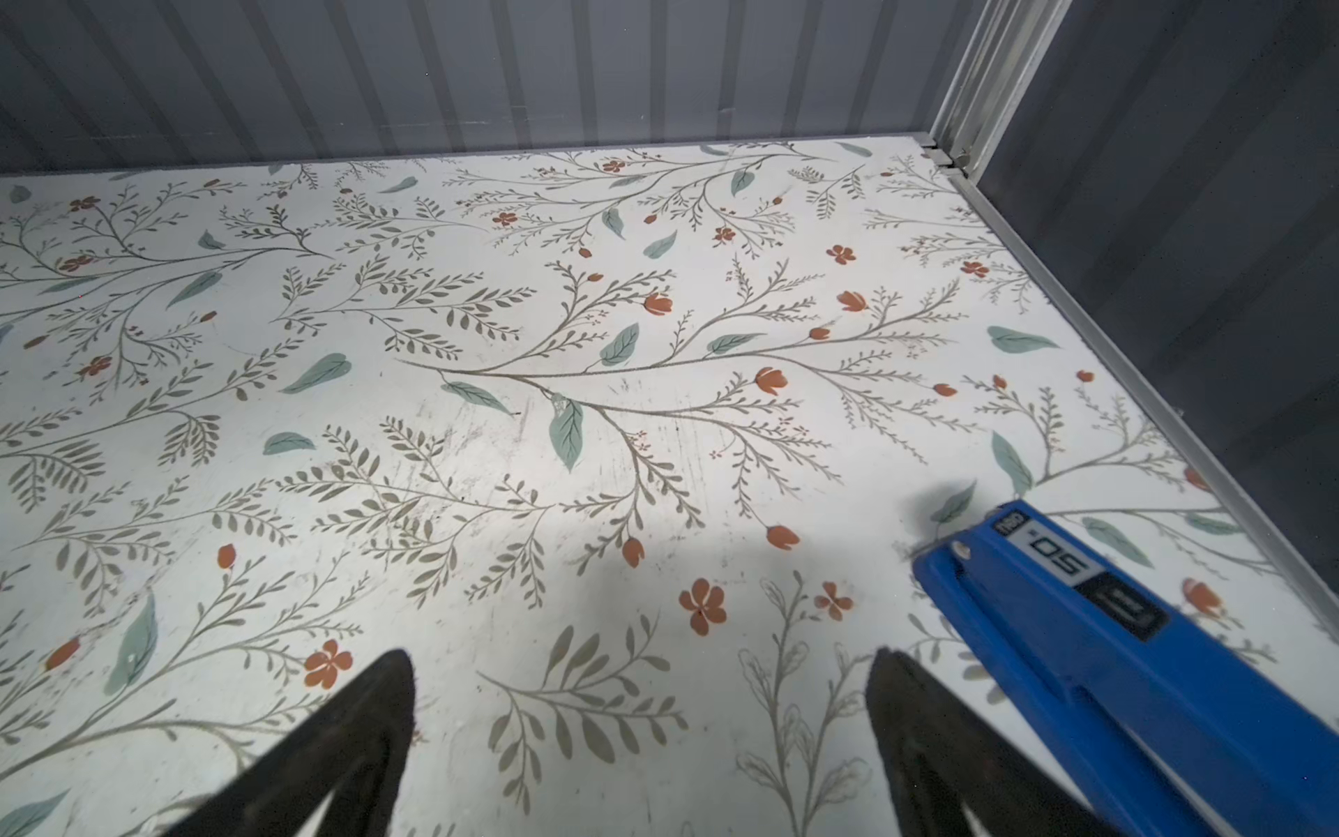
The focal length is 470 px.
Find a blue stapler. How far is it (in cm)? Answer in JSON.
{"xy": [1169, 730], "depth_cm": 11.4}
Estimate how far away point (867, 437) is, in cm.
20.6
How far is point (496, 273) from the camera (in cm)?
27.5
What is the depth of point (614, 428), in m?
0.209
